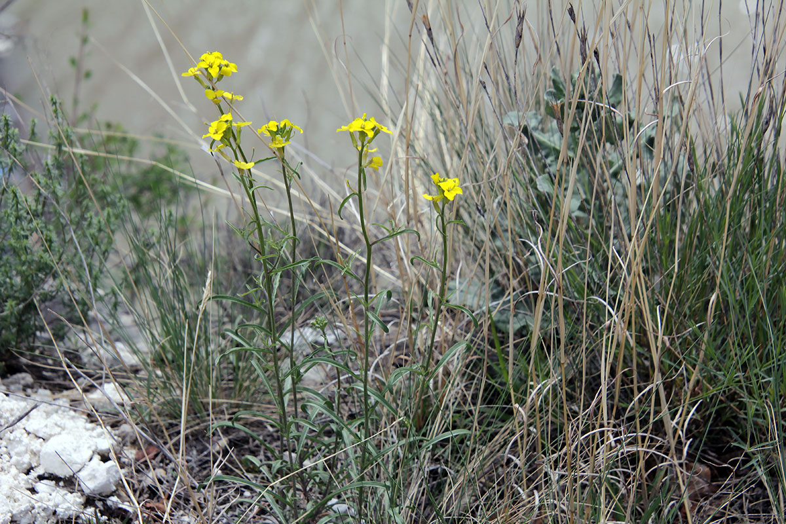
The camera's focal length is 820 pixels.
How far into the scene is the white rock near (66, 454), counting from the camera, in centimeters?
69.2 centimeters
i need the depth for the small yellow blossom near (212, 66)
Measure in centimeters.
54.7 centimeters
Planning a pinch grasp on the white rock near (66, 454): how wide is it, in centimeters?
4.7 centimeters
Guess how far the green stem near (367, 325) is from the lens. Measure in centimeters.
56.1 centimeters
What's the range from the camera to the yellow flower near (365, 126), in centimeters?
52.8 centimeters
